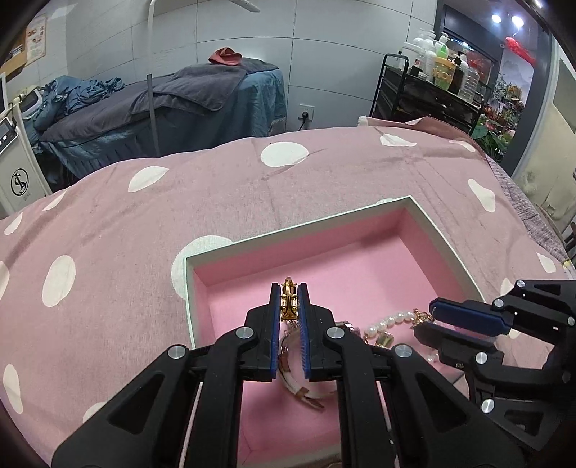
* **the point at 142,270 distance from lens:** 7.0 inches
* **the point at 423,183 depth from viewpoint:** 10.3 inches
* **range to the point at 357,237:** 7.8 inches
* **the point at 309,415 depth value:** 4.5 inches
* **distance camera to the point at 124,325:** 5.5 inches
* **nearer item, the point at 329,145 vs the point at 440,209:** The point at 440,209
